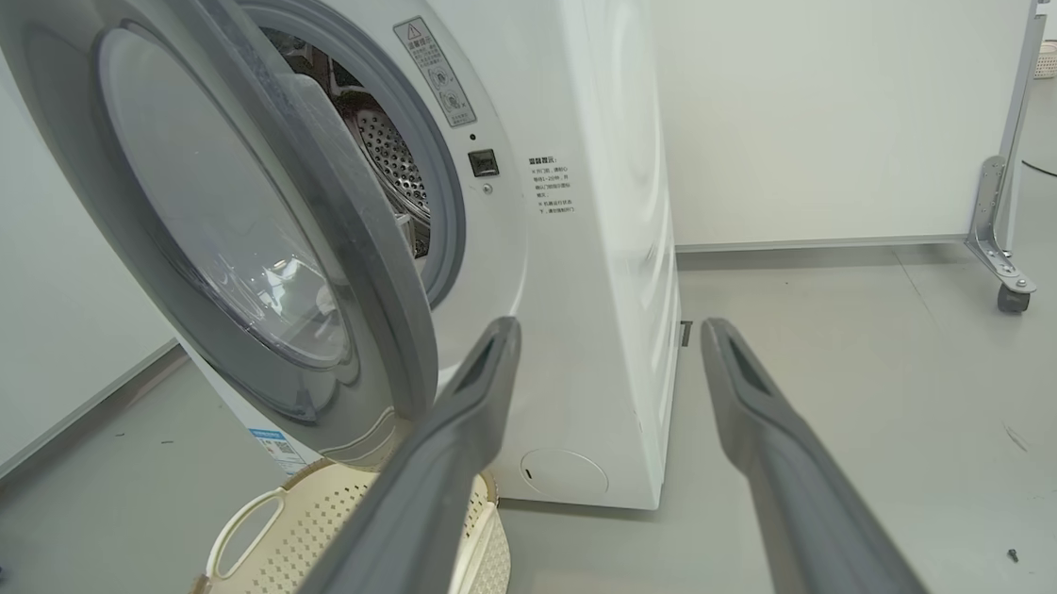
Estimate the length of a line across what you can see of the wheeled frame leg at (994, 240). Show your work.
Physical span ~ 24.5 cm
Opposite edges: (980, 178), (1012, 312)
Apparent span = sqrt((1012 - 980)**2 + (312 - 178)**2) = 138 px
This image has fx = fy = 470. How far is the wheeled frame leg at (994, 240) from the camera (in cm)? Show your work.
Distance from the camera = focal length * physical span / apparent span = 470 * 24.5 / 138 = 83.4 cm
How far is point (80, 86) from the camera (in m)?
0.365
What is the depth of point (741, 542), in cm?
54.7
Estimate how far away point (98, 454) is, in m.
0.916
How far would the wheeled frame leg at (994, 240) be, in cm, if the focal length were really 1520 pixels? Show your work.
Distance from the camera = focal length * physical span / apparent span = 1520 * 24.5 / 138 = 269.9 cm
